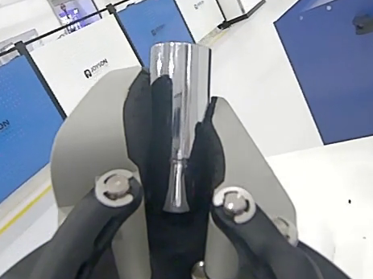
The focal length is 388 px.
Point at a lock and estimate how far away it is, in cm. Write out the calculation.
Location: (178, 126)
Opposite edges: (180, 42), (180, 213)
Apparent size = 213 - 42 = 171 px
Real size ≈ 5.1 cm
Depth = focal length · real size / apparent size = 388 · 5.1 / 171 = 11.6 cm
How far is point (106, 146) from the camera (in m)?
0.095
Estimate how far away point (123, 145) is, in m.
0.095
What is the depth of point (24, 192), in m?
3.384
